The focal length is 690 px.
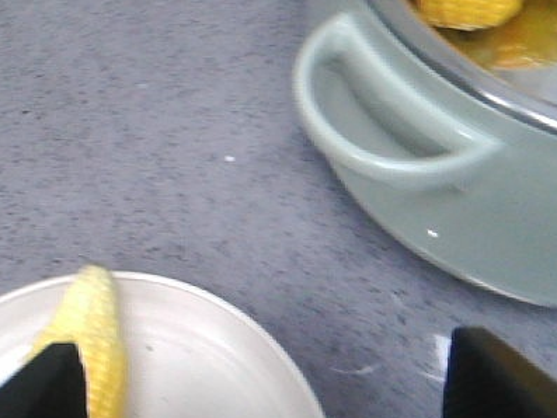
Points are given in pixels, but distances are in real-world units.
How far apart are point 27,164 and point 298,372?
0.18 metres

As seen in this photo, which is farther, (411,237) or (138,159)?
(138,159)

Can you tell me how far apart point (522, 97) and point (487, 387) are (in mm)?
125

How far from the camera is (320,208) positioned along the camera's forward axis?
1.105ft

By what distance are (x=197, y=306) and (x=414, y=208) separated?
98mm

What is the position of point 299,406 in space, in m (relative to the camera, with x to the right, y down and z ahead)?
(0.008, 0.076, 0.269)

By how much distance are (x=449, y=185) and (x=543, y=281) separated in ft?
0.18

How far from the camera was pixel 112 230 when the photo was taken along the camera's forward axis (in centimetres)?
33.4

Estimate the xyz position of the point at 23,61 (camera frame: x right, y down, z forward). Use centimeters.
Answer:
(-14.3, -8.3, 38.6)

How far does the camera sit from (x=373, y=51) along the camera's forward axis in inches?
8.93

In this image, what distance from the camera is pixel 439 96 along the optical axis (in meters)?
0.21

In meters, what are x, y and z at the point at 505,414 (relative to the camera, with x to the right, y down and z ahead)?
(0.030, 0.027, 0.093)

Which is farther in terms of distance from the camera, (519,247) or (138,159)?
(138,159)

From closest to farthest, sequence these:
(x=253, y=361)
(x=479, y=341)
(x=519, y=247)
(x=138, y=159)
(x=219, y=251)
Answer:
1. (x=479, y=341)
2. (x=519, y=247)
3. (x=253, y=361)
4. (x=219, y=251)
5. (x=138, y=159)

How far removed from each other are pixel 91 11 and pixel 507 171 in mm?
276

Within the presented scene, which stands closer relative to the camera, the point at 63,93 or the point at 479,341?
the point at 479,341

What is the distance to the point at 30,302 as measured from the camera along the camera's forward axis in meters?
0.29

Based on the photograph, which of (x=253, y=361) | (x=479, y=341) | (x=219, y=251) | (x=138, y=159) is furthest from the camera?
(x=138, y=159)

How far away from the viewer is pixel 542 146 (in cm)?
20.3

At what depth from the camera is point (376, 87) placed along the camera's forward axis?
230 mm

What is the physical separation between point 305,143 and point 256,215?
0.158ft

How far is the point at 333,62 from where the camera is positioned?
238 mm

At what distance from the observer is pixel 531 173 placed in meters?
0.21
